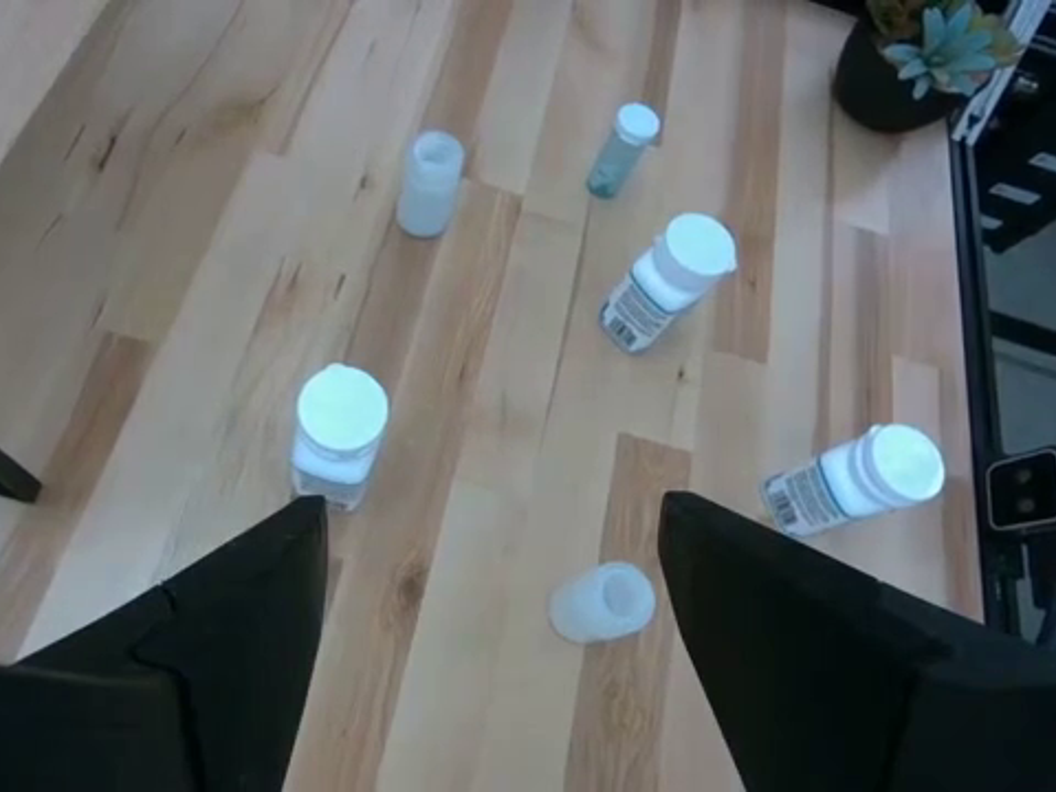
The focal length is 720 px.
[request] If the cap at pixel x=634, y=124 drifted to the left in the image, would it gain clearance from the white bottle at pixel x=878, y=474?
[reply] Yes
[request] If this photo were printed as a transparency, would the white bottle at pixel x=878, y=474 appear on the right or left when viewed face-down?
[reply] Left
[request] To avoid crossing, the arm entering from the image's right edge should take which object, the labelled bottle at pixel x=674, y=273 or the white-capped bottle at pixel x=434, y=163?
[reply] The labelled bottle
